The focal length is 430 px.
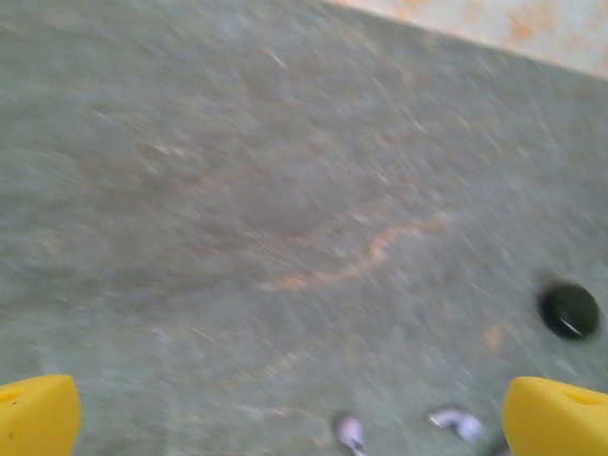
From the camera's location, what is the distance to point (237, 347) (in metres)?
0.265

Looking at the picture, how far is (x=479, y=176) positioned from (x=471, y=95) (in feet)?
0.349

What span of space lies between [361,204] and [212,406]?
0.188 meters

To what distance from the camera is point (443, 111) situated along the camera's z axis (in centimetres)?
43.2

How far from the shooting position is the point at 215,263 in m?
0.284

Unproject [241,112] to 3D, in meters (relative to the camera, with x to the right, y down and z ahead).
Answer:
(-0.051, -0.094, 0.346)

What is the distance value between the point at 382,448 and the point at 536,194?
0.957ft

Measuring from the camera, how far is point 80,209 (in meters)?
0.268

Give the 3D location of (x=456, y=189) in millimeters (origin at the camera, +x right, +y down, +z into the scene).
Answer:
(137, -34, 391)

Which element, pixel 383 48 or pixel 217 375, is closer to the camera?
pixel 217 375

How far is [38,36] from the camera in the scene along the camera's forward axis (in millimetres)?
314

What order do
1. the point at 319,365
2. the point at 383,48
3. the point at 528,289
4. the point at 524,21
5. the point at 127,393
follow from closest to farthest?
the point at 127,393 → the point at 319,365 → the point at 528,289 → the point at 383,48 → the point at 524,21

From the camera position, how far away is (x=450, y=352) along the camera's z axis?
0.315 m

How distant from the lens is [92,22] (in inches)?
13.22

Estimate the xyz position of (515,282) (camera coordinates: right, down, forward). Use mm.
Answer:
(178, 46, 366)

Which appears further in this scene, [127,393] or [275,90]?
[275,90]

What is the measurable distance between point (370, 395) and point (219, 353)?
0.104 metres

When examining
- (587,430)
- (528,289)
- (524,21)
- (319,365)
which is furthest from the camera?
(524,21)

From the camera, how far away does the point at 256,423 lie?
24.9 centimetres

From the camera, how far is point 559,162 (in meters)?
0.459

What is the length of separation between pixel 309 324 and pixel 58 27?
295 millimetres

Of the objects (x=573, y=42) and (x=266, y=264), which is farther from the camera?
(x=573, y=42)

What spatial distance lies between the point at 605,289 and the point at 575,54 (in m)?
0.308
